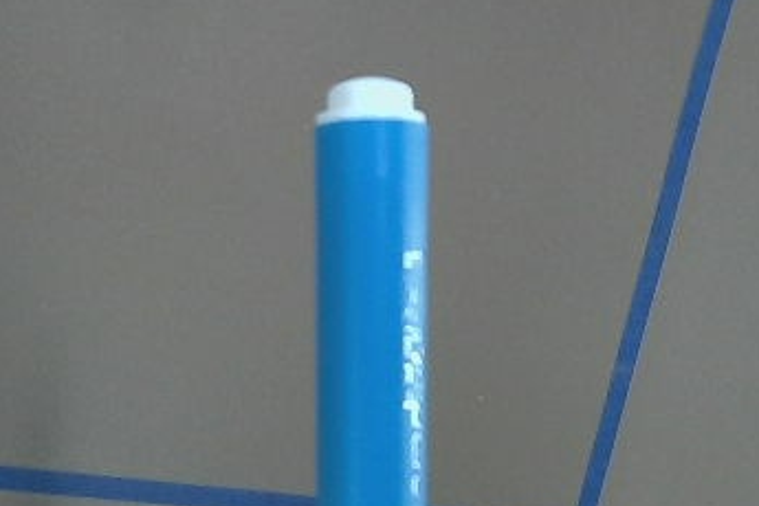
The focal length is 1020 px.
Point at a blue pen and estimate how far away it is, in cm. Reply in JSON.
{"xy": [370, 128], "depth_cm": 13.6}
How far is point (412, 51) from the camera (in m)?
0.399
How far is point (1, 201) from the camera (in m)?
0.375
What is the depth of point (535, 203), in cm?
42.4
